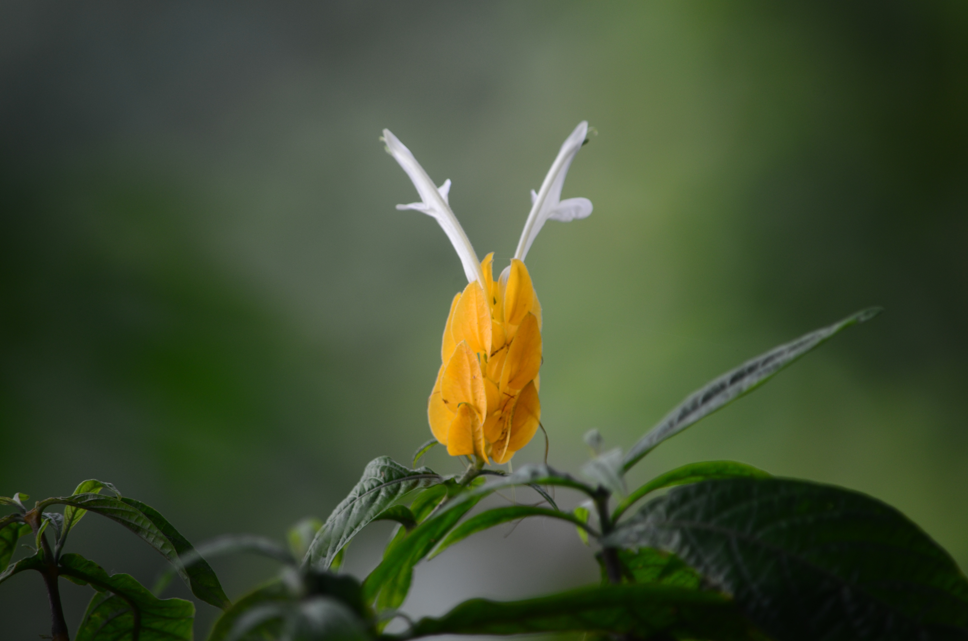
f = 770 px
[request] Along the viewing direction, how far away is the curved white flower tube located at (436, 206)? Tell me briefly.
[reply] Depth: 8.2 inches.
